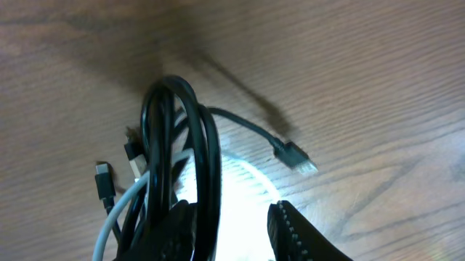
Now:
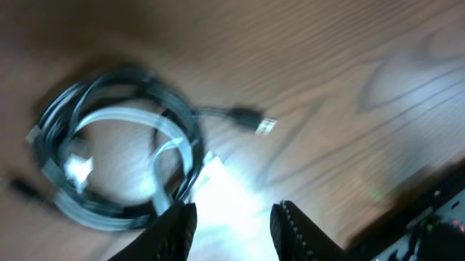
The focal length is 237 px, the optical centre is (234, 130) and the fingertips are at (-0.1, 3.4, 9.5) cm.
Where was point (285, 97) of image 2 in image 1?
[379, 152]
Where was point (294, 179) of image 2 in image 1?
[370, 238]
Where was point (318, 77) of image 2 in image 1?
[418, 136]
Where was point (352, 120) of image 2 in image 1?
[444, 187]
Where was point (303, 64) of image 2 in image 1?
[404, 121]
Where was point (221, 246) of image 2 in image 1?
out of view
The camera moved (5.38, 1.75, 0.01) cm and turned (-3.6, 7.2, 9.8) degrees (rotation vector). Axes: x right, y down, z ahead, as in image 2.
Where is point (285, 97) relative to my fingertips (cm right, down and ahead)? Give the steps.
Same point in image 1: (379, 152)
Lens distortion: small
Without the rotation = (379, 152) rotated by (3.6, -7.2, -9.8) degrees = (341, 115)
Parallax in x = 341 − 285 = 56 px
Pixels from centre = 341 − 234 = 107 px
Depth = (focal length × move right − pixels from centre × move ahead) / parallax = (237 × 5.38 − 107 × 0.01) / 56 = (1275.06 − 1.07) / 56 = 1273.99 / 56 = 22.7 cm
Right of the camera = (x − centre x) × depth / focal length = (285 − 234) × 22.7 / 237 = 4.9 cm
Down from the camera = (y − centre y) × depth / focal length = (97 − 130) × 22.7 / 237 = -3.2 cm
From the fingertips = (right, down, depth) − fingertips = (4.9, -3.2, 22.7) − (-0.1, 3.4, 9.5) = (5.0, -6.6, 13.2) cm
If I closed now, would that point be between the fingertips? no
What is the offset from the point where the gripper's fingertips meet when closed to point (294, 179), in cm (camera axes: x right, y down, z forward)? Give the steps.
Same point in image 1: (370, 238)
Lens distortion: small
Without the rotation = (370, 238) rotated by (3.6, -7.2, -9.8) degrees = (344, 194)
Parallax in x = 344 − 294 = 50 px
Pixels from centre = 344 − 234 = 110 px
Depth = (focal length × move right − pixels from centre × move ahead) / parallax = (237 × 5.38 − 110 × 0.01) / 50 = (1275.06 − 1.1) / 50 = 1273.96 / 50 = 25.5 cm
Right of the camera = (x − centre x) × depth / focal length = (294 − 234) × 25.5 / 237 = 6.5 cm
Down from the camera = (y − centre y) × depth / focal length = (179 − 130) × 25.5 / 237 = 5.3 cm
From the fingertips = (right, down, depth) − fingertips = (6.5, 5.3, 25.5) − (-0.1, 3.4, 9.5) = (6.6, 1.9, 16.0) cm
If I closed now, would that point be between the fingertips? no
